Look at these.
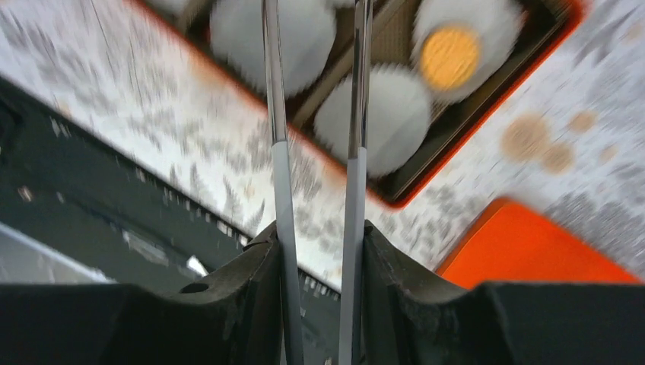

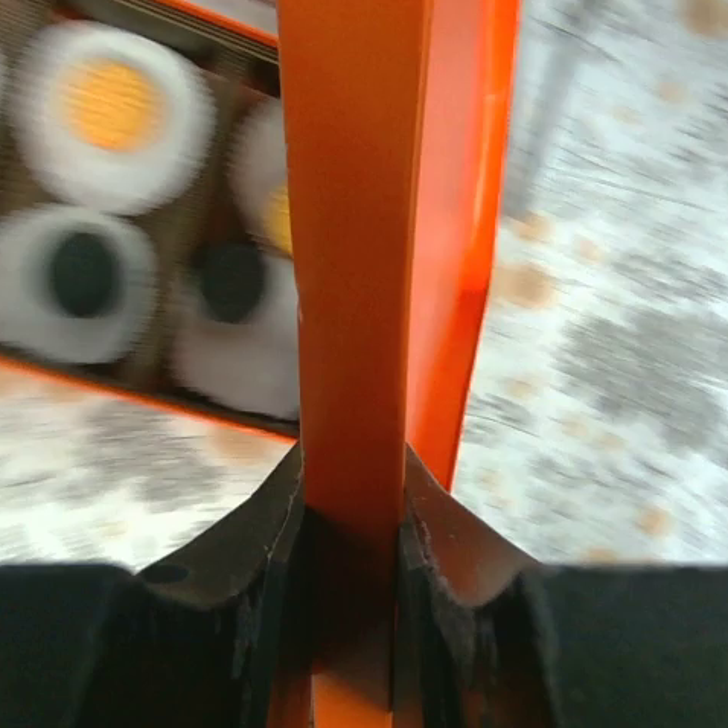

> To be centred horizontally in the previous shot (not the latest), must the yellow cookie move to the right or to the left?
Left
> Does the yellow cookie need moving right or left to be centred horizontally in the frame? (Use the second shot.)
Right
